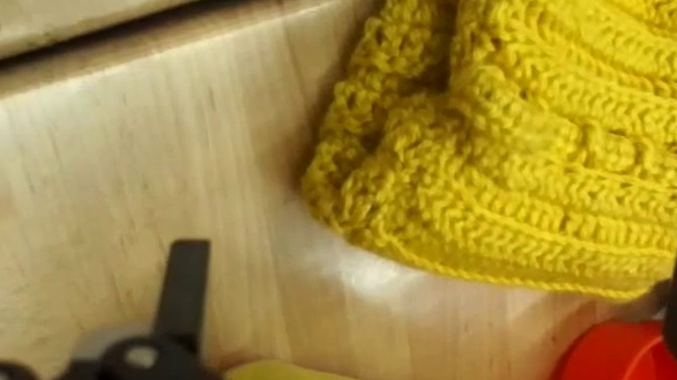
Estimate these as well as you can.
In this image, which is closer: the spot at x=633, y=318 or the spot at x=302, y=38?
spot at x=302, y=38
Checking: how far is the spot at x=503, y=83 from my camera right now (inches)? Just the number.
10.4
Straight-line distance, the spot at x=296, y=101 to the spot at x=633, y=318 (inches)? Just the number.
8.8
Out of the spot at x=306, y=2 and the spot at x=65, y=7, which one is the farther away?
spot at x=306, y=2
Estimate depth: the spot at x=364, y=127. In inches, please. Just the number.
11.3
